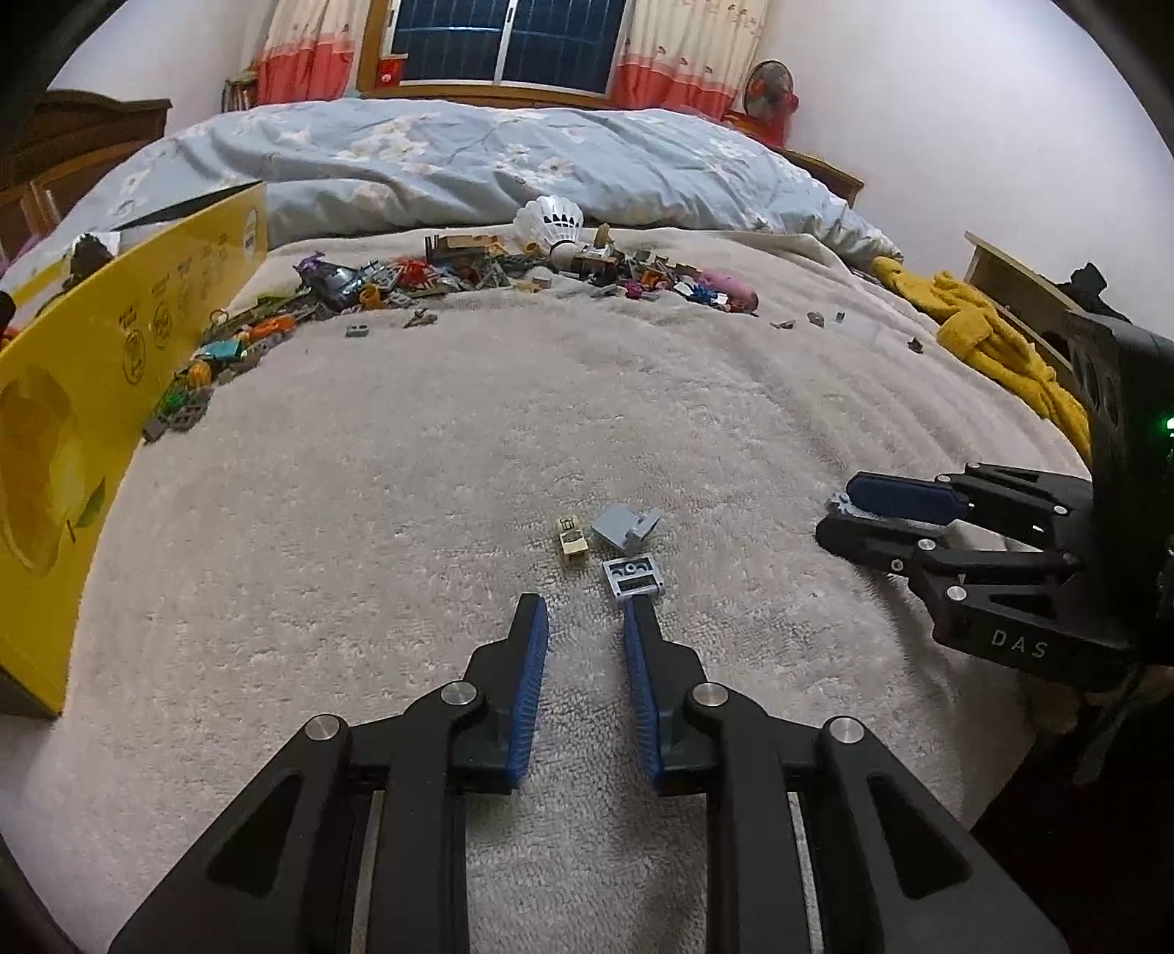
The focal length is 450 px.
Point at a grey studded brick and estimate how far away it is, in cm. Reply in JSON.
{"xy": [634, 577], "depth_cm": 13.1}
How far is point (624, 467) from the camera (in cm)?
16.7
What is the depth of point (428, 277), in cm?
26.7
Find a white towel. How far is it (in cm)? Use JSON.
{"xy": [366, 514], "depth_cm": 13.2}
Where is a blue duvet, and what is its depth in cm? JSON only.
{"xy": [478, 153], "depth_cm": 45.9}
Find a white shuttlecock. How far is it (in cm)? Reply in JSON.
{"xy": [551, 219], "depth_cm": 34.9}
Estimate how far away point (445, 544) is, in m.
0.130
